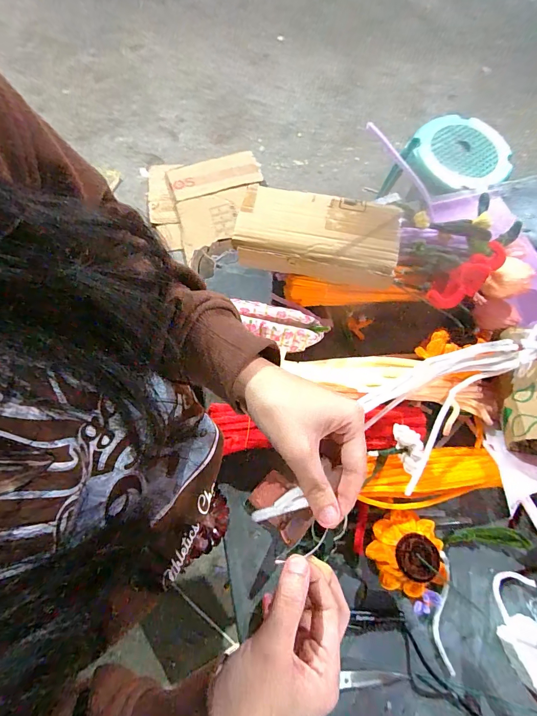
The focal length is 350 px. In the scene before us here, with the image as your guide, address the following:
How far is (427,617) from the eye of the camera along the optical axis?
440 millimetres

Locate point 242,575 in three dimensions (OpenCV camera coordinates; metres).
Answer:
(-0.034, 0.280, 0.454)

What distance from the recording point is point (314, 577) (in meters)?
0.240

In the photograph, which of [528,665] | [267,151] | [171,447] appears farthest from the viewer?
[267,151]

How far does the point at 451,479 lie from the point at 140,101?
1996mm

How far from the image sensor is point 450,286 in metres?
0.450

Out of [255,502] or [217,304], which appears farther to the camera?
[255,502]

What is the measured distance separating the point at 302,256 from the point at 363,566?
416mm

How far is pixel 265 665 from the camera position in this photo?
0.199 metres

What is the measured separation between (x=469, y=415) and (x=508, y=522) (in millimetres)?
143

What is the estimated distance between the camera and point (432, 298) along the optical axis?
46.3 cm

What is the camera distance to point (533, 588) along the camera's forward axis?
45.7 centimetres

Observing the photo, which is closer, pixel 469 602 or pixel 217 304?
pixel 217 304

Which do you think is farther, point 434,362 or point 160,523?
point 434,362

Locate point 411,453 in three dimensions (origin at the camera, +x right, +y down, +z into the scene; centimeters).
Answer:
(17.9, 12.0, 44.1)

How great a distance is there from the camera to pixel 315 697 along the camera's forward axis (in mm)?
204

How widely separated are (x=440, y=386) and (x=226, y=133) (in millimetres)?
1649

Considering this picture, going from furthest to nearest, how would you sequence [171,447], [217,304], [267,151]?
[267,151], [171,447], [217,304]

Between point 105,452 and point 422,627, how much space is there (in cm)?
45.6

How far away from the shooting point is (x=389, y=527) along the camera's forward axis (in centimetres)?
46.0

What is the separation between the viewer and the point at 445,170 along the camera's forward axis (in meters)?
1.149

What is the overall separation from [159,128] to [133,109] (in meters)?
0.158

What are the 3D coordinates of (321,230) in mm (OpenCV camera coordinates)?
(72, -174, 481)
